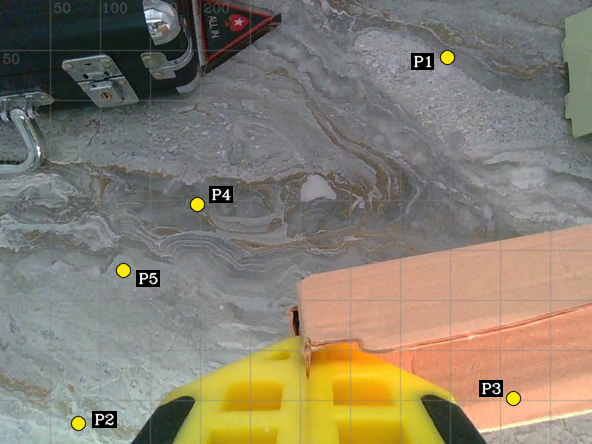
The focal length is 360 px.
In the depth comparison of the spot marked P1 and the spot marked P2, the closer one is the spot marked P2.
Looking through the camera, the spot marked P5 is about 0.211 meters away.
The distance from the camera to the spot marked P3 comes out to 0.099 meters.
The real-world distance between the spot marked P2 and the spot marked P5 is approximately 0.081 meters.
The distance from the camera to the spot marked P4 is 0.223 meters.
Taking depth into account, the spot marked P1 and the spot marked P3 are 0.230 meters apart.
